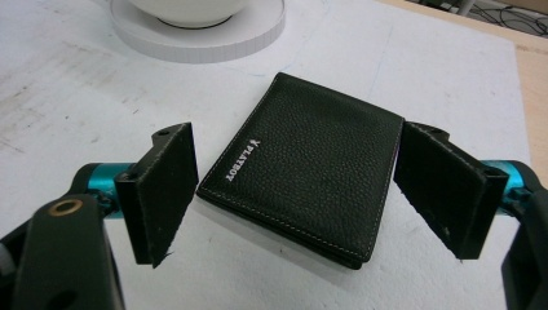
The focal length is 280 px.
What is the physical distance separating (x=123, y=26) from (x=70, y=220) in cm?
23.3

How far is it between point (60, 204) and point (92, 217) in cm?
1.2

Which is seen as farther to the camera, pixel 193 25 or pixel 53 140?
pixel 193 25

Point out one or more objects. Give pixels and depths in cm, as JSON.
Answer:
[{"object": "wallet", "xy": [304, 165], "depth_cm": 16.5}]

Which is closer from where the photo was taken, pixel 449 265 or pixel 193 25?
pixel 449 265

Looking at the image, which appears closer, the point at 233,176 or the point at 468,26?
the point at 233,176

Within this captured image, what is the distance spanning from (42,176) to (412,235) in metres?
0.21

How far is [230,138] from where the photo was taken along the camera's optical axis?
7.41 inches

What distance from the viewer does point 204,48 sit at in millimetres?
228

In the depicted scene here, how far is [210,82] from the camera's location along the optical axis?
0.727 feet

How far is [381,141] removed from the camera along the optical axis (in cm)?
18.0

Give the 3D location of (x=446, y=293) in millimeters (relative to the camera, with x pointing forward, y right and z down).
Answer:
(138, 86, 69)

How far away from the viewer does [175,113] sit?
199 millimetres

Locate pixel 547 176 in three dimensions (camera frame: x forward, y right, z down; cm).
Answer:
(18.8, 18.4, 1.5)

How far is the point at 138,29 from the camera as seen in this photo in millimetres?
236

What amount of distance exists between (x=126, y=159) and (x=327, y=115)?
0.13 meters

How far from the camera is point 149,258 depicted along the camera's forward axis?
7.6 cm

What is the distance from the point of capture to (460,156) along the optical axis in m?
0.08
